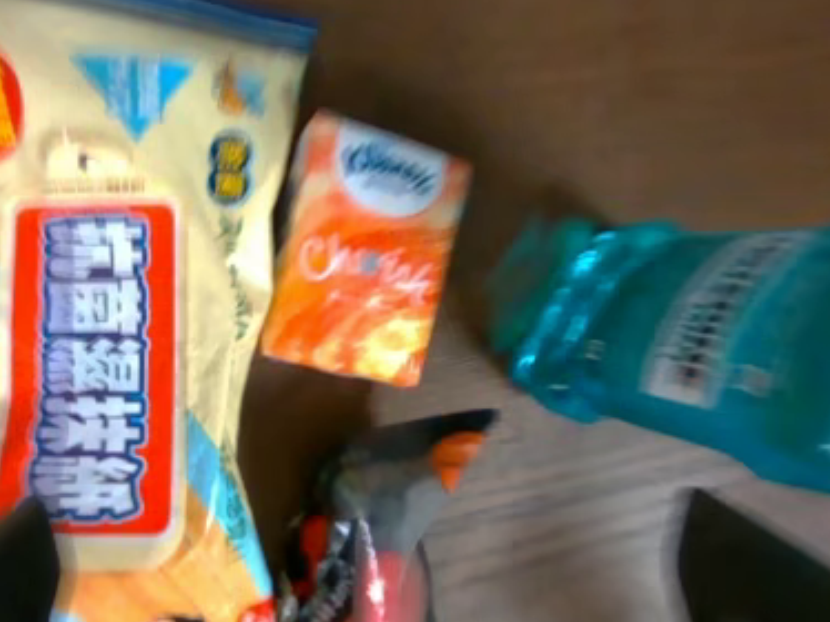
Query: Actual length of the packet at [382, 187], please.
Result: It measures roughly 75 millimeters.
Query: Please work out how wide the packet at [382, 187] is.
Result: I'd estimate 50 millimeters.
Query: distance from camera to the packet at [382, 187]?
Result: Maybe 220 millimeters.
